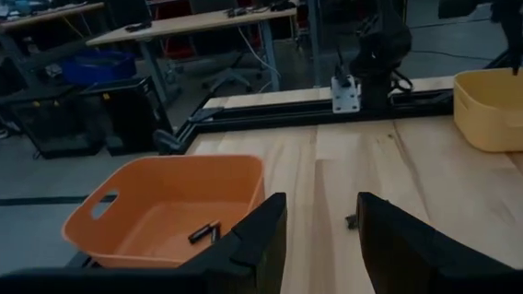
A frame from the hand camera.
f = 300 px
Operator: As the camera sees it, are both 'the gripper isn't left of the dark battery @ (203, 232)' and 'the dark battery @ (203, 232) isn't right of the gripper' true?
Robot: yes
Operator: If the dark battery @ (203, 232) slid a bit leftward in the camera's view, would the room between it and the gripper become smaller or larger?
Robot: larger
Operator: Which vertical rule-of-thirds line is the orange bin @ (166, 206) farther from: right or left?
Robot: right
